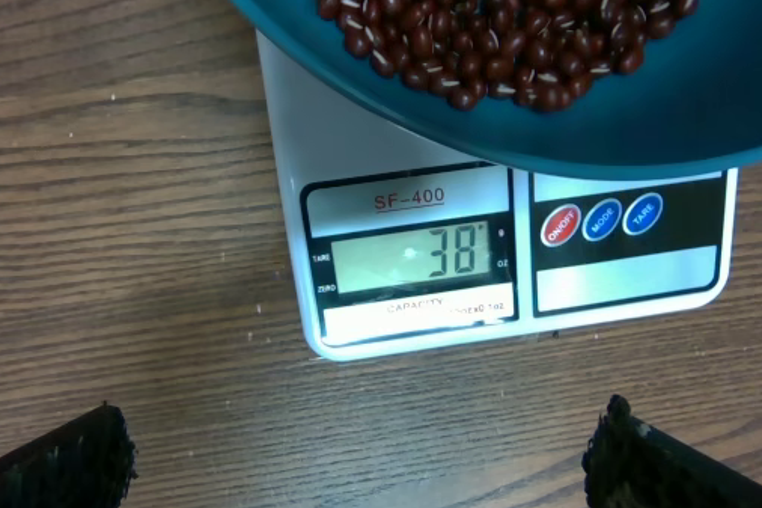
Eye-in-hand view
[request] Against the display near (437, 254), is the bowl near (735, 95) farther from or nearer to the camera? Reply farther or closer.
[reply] closer
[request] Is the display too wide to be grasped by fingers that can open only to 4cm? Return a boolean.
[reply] False
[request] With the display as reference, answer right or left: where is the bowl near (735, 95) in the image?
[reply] right
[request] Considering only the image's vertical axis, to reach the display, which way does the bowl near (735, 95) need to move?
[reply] down
